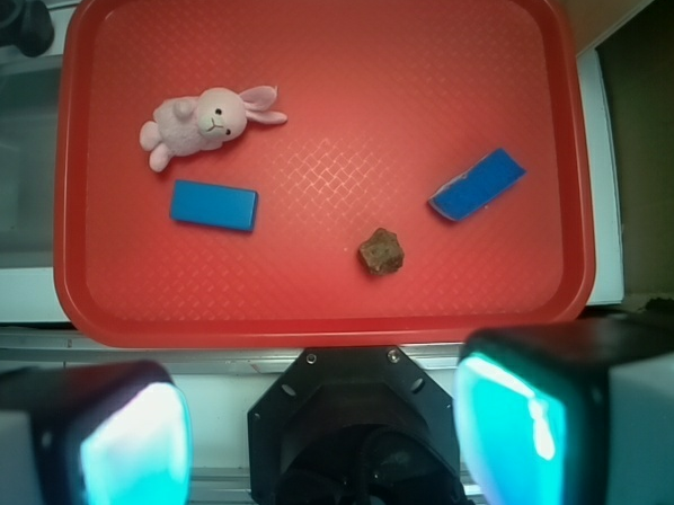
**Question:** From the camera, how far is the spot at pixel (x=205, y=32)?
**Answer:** 28.7 cm.

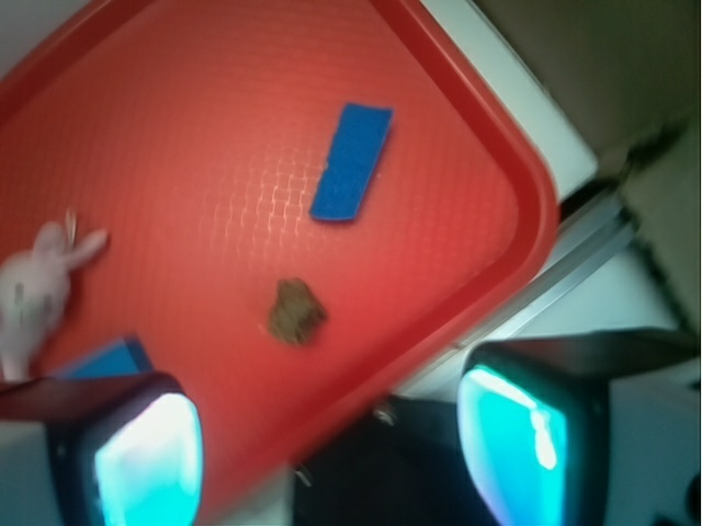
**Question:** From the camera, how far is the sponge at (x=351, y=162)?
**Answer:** 21.0 cm.

